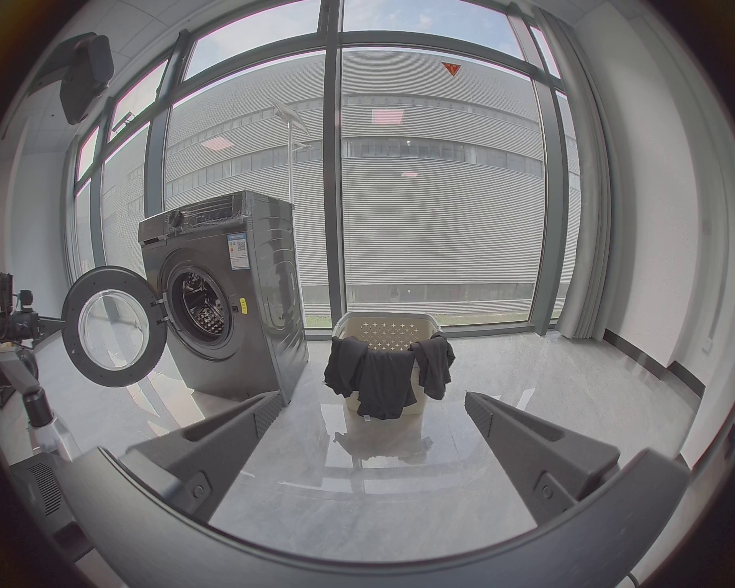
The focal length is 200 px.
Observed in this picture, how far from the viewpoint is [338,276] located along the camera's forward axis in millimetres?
1066

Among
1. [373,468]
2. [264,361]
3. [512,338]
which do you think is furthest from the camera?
[512,338]

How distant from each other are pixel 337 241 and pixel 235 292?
1.910ft

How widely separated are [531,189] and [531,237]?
338 millimetres

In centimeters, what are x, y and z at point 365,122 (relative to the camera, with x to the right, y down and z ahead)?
(-1.3, -98.7, 92.3)

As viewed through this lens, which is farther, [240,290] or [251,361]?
[251,361]

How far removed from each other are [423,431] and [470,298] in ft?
3.06

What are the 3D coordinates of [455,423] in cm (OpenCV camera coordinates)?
(33.7, 50.0, 64.7)

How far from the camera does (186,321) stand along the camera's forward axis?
25.66 inches

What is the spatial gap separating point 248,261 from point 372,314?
0.52 metres

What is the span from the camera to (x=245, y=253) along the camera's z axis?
527 millimetres

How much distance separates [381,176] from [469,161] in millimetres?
552

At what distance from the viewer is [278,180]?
103.8 cm

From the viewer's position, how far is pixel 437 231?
1131 millimetres

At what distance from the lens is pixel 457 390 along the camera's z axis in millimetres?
818

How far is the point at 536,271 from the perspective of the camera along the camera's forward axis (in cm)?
119.3

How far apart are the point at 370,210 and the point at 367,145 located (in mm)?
389

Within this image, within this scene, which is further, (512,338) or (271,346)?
(512,338)

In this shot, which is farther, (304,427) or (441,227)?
(441,227)

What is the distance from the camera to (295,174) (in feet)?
3.37

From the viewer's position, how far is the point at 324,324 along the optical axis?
1321mm

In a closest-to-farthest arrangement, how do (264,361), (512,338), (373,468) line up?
(373,468) → (264,361) → (512,338)

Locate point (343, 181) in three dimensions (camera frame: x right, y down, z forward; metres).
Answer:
(-0.142, -0.650, 1.049)
